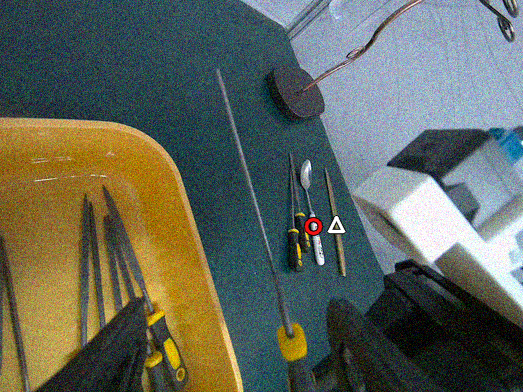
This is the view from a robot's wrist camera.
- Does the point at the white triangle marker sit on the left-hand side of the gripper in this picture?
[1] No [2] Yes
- 1
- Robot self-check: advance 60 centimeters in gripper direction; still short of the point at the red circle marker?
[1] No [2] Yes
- 1
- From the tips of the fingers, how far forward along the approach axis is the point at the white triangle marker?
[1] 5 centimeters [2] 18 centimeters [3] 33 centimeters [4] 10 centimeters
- 3
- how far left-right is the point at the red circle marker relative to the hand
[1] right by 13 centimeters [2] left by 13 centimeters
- 1
